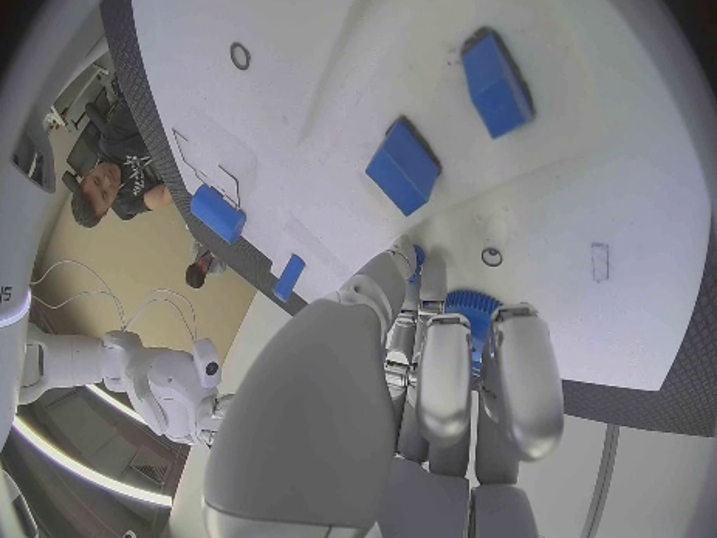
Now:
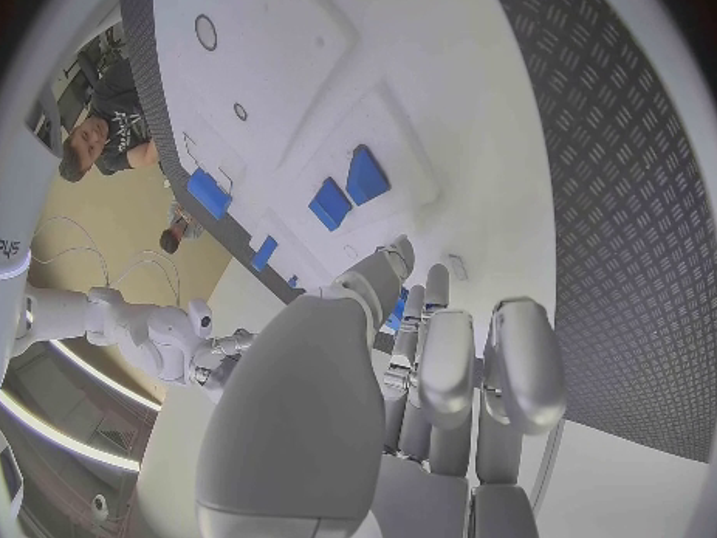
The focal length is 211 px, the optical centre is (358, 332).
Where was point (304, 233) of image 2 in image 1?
[343, 242]
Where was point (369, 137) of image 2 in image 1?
[492, 25]
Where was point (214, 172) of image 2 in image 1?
[218, 181]
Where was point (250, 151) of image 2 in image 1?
[258, 128]
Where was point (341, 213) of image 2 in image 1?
[429, 181]
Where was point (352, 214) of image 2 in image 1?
[438, 189]
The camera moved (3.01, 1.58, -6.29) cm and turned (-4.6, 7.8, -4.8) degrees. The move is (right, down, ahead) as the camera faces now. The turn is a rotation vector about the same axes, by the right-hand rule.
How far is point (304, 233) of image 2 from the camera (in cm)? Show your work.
Match in image 1: (343, 242)
Lens distortion: too large to triangulate
Depth ≈ 20.7 cm
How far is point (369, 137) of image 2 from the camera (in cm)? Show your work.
Match in image 1: (492, 25)
Lens distortion: too large to triangulate
Depth ≈ 8.6 cm
